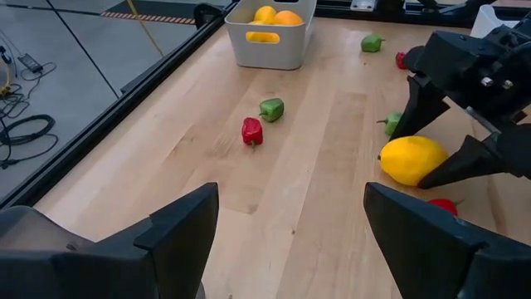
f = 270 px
If a printer prints this photo starting from its bottom edge, which of the green pepper near (271, 106) or the yellow fruit near (411, 154) gets printed first?
A) the green pepper
B) the yellow fruit
Answer: B
To widen the gap between the small red pepper near (251, 129) and the yellow fruit near (411, 154) by nudging only the yellow fruit near (411, 154), which side of the yellow fruit near (411, 154) do you touch, left or right, in the camera's view?
A) left
B) right
Answer: A
Which is horizontally closer to the image's left edge, the yellow fruit near (411, 154) or the small red pepper near (251, 129)?
A) the yellow fruit
B) the small red pepper
Answer: B
